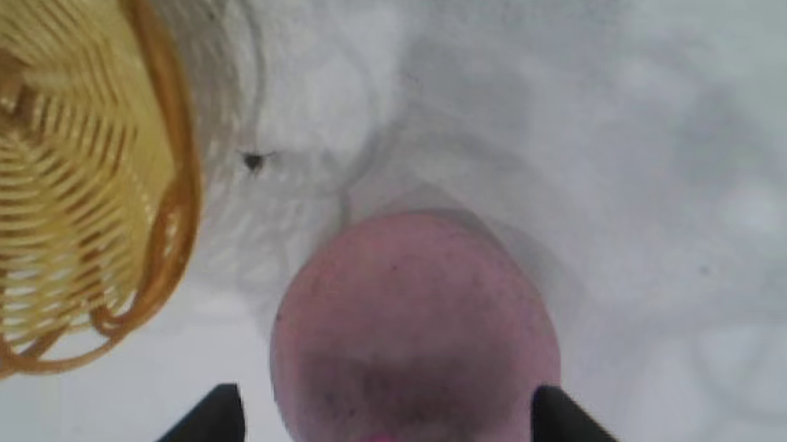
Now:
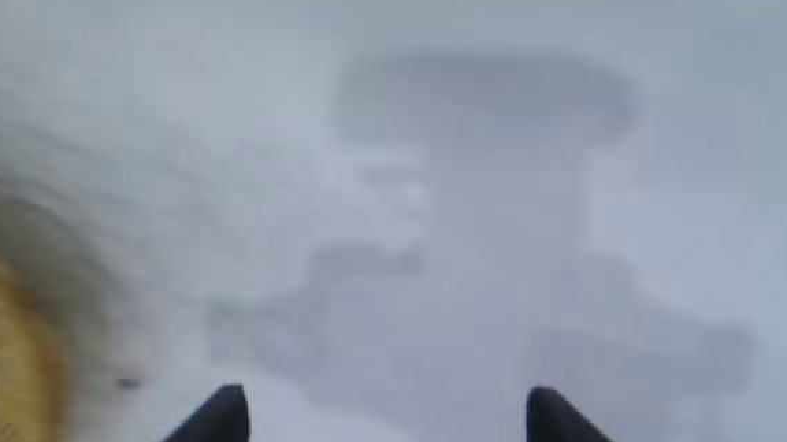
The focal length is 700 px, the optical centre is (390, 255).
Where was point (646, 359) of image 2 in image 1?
out of view
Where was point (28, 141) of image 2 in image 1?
out of view
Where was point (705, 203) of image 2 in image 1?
out of view
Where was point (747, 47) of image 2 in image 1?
out of view
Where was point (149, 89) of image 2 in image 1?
out of view
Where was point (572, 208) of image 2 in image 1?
out of view
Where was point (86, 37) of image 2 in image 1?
out of view
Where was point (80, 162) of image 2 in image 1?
out of view
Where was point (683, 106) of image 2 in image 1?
out of view
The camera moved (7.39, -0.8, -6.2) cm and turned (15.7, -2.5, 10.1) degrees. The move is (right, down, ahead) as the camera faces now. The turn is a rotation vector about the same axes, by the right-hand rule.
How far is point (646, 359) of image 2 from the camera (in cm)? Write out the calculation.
Match in image 1: out of view, so can't triangulate
Estimated depth ≈ 23.0 cm
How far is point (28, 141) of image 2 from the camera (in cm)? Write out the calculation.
Match in image 1: out of view, so can't triangulate
Estimated depth ≈ 22.9 cm
